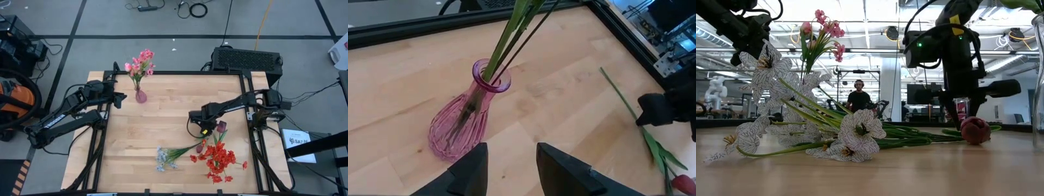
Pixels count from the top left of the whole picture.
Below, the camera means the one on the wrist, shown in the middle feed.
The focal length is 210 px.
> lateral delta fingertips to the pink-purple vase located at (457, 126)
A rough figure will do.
Left by 5 cm.
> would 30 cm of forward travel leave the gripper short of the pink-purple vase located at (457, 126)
No.
